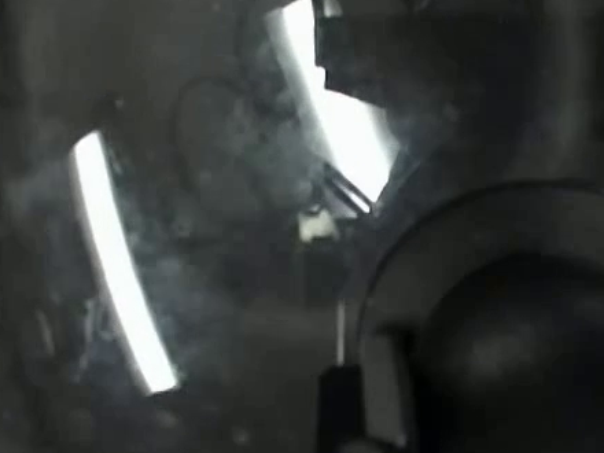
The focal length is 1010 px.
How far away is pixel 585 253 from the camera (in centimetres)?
15.4

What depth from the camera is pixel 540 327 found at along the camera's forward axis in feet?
0.48

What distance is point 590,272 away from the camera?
15.0 centimetres

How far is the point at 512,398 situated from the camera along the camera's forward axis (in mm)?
147

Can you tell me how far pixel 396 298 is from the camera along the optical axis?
0.17 meters

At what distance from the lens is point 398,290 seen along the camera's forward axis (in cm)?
16.6

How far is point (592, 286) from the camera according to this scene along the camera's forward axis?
5.86 inches

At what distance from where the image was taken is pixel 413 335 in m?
0.16

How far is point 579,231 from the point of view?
15.8cm
